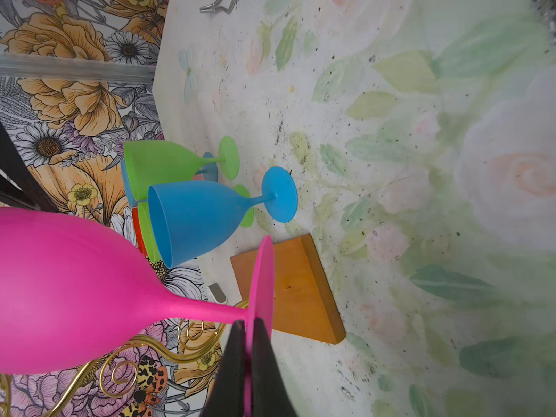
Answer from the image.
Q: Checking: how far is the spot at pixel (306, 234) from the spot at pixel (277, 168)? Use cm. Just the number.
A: 9.3
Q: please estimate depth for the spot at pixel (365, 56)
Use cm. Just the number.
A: 21.0
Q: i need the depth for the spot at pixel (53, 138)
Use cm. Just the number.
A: 55.1
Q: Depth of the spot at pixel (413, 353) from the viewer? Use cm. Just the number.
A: 23.8
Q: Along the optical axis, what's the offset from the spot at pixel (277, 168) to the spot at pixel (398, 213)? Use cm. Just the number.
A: -10.3
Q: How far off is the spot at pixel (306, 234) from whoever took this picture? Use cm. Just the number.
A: 29.6
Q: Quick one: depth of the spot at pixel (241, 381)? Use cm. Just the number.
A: 6.4
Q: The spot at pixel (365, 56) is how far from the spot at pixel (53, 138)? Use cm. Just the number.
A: 75.9
